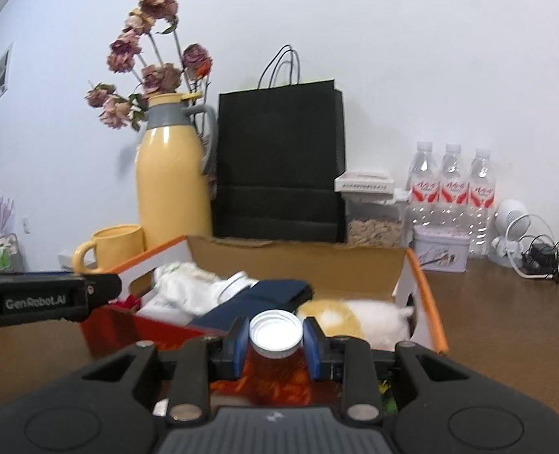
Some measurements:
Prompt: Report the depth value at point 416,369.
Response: ~6.9 cm

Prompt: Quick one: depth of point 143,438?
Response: ~4.1 cm

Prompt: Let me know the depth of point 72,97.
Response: ~90.2 cm

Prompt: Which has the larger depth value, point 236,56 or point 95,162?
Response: point 95,162

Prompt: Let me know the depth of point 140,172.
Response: ~50.2 cm

